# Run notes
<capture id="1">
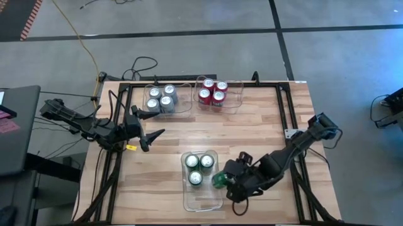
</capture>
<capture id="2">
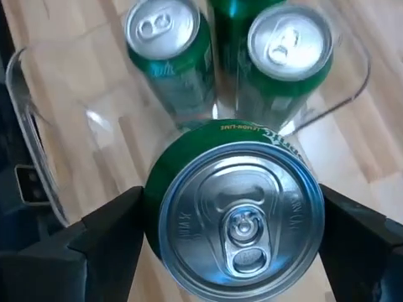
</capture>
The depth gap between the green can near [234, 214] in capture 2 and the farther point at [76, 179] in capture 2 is 22.8 cm.
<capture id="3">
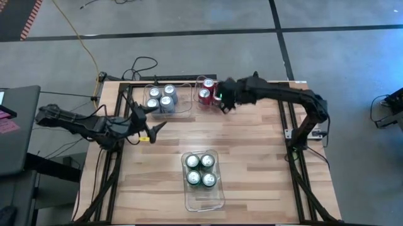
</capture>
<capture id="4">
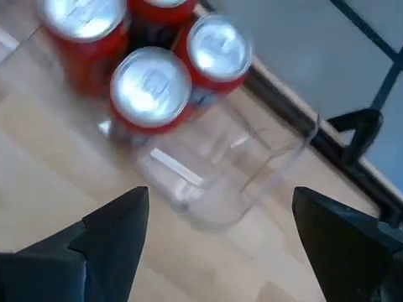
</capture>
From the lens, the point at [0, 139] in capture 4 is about 26.9 cm away.
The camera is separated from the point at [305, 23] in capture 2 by 18.2 cm.
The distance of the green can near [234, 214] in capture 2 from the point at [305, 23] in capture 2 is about 15.5 cm.
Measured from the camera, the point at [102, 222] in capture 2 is 7.4 cm away.
